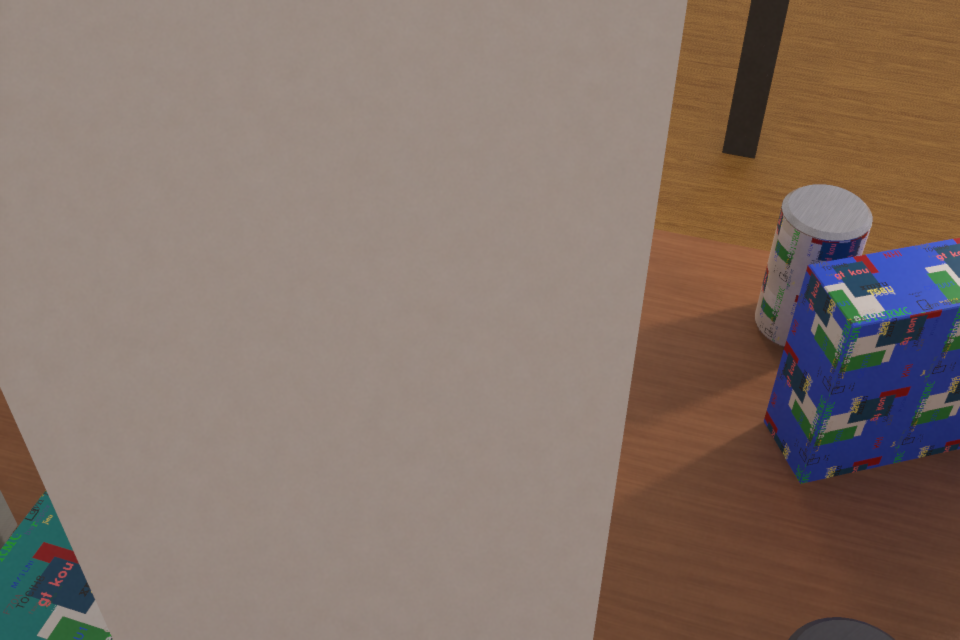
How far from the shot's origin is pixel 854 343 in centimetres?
68.2

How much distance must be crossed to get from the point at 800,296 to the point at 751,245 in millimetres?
1708

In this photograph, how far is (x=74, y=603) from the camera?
637 millimetres

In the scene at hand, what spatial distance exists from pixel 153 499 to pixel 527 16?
22.4cm

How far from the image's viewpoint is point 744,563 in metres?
0.733

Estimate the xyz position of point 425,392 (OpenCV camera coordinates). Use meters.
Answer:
(-0.017, 0.023, 0.342)

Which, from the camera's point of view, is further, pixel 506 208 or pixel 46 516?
pixel 46 516

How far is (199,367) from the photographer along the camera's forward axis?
1.099ft

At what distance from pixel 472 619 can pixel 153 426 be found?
156mm

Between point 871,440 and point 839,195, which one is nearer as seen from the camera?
point 871,440

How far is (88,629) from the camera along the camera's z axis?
625mm

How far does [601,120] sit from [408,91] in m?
0.048

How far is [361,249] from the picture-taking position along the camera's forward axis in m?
0.301

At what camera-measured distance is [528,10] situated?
0.251m

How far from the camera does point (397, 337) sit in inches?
12.80

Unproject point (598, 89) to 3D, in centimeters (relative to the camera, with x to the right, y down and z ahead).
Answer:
(2.9, -5.6, 26.5)

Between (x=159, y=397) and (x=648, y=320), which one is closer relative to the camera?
(x=159, y=397)
